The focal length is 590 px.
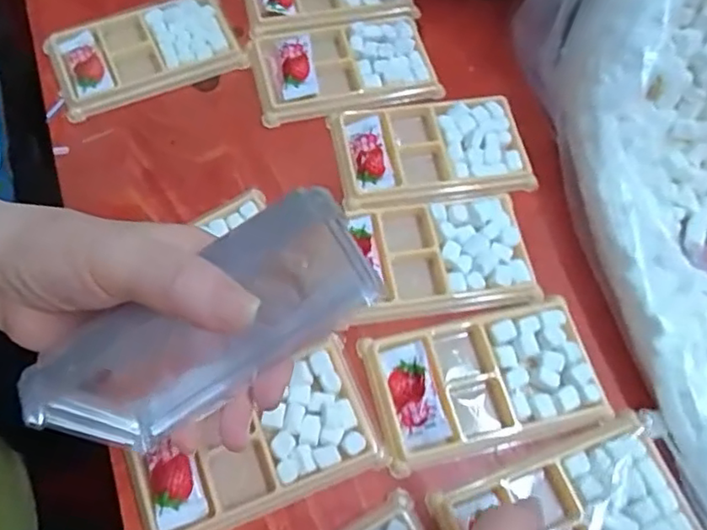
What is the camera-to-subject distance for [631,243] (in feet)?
1.221

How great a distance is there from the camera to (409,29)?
0.463 m

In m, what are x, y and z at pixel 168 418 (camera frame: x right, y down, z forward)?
(-0.089, 0.073, 0.281)

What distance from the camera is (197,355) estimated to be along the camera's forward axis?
0.287 m

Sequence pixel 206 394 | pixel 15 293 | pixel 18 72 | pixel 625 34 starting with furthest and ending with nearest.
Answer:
1. pixel 18 72
2. pixel 625 34
3. pixel 206 394
4. pixel 15 293

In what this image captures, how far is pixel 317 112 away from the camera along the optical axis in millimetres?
434

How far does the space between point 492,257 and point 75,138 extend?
0.980 ft

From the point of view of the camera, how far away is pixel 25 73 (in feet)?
3.239

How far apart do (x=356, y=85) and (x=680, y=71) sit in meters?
0.215

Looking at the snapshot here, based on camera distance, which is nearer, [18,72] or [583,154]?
[583,154]

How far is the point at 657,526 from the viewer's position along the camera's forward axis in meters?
0.340

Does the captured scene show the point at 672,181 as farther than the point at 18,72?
No

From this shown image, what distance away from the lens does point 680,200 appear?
412 mm

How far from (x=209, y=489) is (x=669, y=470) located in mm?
259

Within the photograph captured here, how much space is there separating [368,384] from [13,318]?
19.8 cm

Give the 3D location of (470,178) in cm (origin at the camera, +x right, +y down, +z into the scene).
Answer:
(8.0, -6.1, 41.5)

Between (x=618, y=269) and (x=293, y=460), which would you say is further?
(x=618, y=269)

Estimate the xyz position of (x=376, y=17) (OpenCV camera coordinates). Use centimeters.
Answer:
(1.7, -19.6, 46.3)

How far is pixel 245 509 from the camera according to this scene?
321 millimetres

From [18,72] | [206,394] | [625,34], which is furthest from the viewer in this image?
[18,72]

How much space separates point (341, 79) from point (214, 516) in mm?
313

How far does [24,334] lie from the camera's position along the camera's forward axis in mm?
241

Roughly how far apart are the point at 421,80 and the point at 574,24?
0.359 feet
